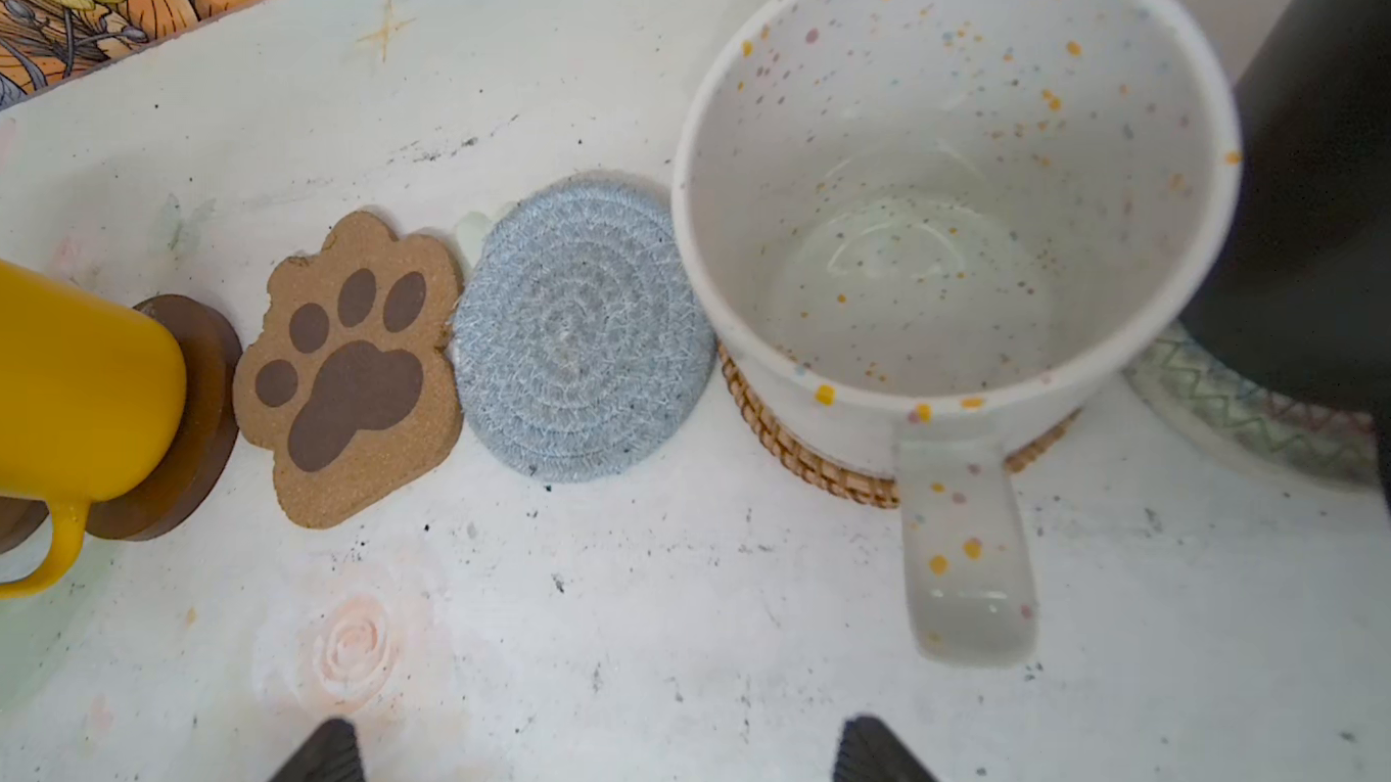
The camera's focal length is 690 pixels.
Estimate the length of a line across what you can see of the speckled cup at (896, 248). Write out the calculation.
Real size ≈ 8.3 cm
Edge pixels: (680, 146), (1130, 358)
Size in the image = √((1130 - 680)² + (358 - 146)²) = 497 px
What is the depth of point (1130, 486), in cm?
18.0
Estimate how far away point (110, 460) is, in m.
0.278
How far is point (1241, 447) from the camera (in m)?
0.170
